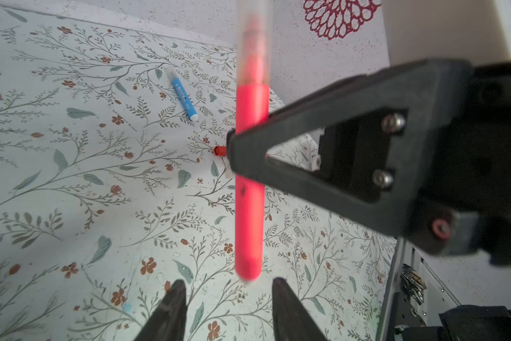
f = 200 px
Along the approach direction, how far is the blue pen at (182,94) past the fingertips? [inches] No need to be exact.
14

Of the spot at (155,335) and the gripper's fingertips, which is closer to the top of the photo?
the gripper's fingertips

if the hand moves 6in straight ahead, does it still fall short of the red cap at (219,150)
yep

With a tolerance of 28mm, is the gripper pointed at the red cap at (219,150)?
nope

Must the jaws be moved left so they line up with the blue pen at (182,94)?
yep

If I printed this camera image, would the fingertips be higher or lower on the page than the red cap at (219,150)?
lower

